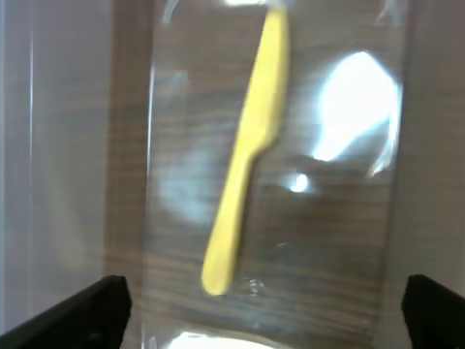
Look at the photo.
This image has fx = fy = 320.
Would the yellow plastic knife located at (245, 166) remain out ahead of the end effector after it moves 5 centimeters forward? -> yes
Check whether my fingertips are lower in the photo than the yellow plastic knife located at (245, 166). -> yes
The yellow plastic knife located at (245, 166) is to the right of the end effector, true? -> no
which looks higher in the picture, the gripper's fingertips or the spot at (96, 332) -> the gripper's fingertips
